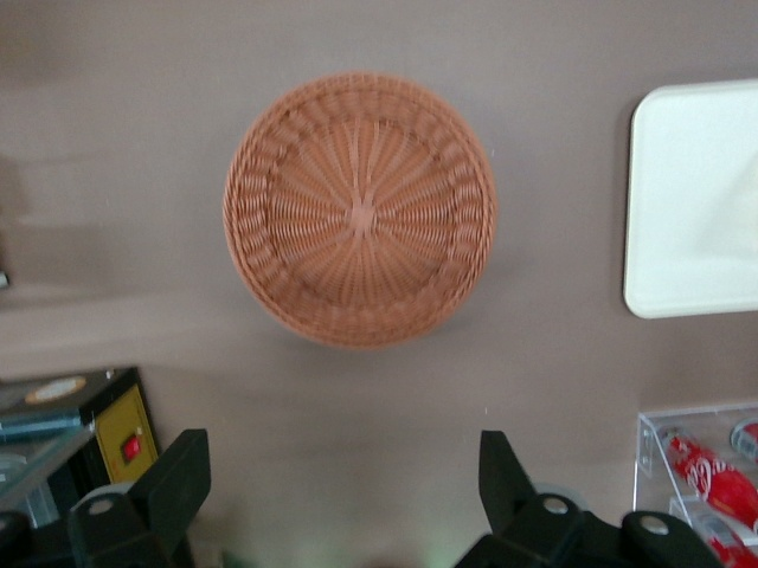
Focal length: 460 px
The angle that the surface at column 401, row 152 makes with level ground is 1 deg.
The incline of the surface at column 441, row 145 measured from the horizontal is 53 deg.
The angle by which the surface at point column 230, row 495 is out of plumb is 90 deg.
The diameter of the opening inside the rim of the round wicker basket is 27.7 cm.
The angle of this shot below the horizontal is 77 deg.
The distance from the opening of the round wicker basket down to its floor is 4.5 cm.
